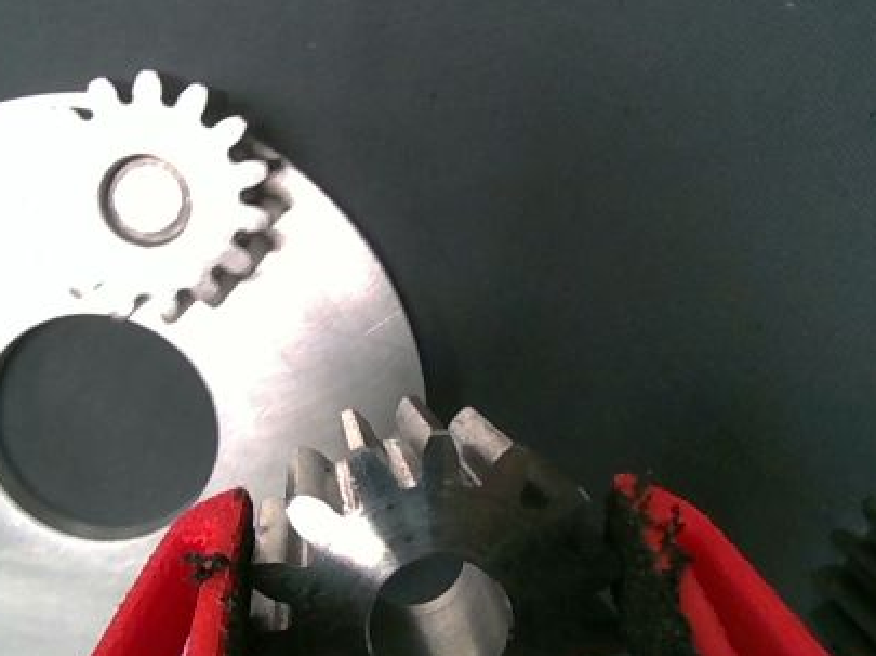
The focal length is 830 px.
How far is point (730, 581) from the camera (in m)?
0.07
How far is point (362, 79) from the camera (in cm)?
17.2
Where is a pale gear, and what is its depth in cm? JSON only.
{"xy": [483, 561], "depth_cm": 8.5}
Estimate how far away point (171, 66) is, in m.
0.17
